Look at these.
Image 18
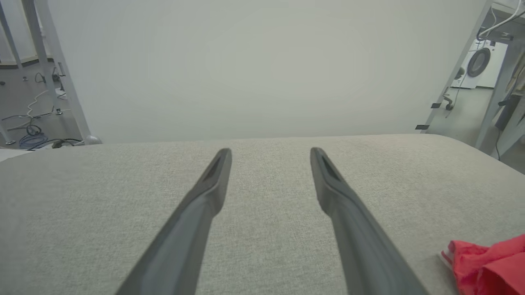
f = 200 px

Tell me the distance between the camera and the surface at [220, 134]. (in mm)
655
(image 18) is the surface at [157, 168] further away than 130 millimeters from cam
yes
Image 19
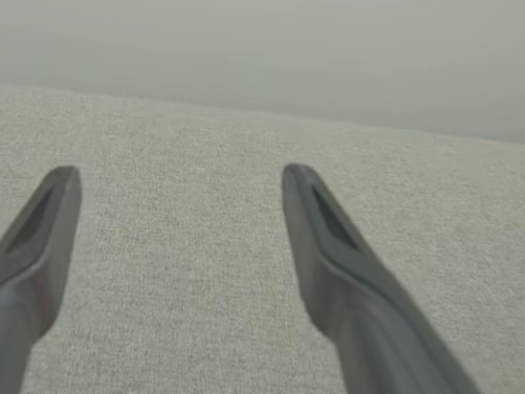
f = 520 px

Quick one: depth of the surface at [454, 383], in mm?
70
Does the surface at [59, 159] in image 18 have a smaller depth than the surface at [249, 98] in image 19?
yes
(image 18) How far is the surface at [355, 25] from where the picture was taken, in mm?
542
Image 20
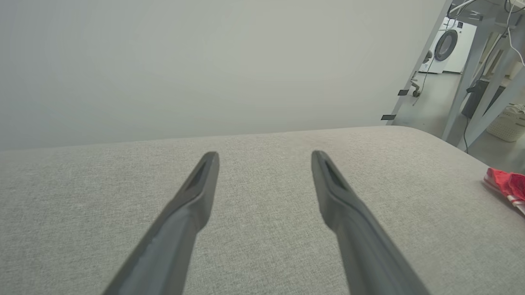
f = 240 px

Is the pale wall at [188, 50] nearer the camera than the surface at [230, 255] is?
no
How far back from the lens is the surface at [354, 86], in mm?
698
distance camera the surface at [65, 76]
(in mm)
438
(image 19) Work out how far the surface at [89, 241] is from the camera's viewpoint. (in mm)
283
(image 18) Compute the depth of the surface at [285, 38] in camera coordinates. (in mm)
534
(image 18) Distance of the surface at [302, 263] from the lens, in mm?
198
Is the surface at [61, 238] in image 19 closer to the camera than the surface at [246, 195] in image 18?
yes
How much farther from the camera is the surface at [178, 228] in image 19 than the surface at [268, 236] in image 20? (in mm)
87
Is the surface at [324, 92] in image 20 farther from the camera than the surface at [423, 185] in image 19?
yes
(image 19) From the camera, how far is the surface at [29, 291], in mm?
74
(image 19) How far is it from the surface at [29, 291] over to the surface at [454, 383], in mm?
59
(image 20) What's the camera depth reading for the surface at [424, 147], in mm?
474
